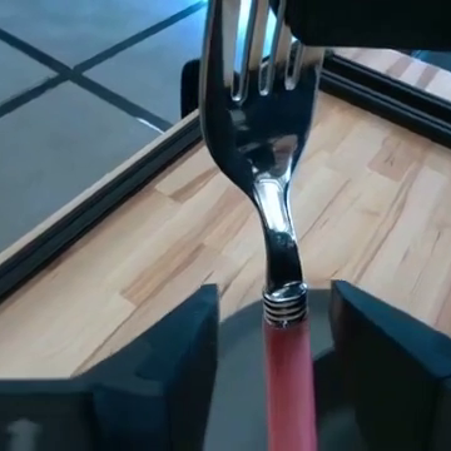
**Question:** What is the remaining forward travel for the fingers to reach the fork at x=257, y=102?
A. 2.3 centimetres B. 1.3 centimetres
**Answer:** A

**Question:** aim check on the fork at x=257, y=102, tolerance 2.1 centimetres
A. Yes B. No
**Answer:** B

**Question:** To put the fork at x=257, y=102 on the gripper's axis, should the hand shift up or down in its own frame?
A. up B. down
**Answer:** A

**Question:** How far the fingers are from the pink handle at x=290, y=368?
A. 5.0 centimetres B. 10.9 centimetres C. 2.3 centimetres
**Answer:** C

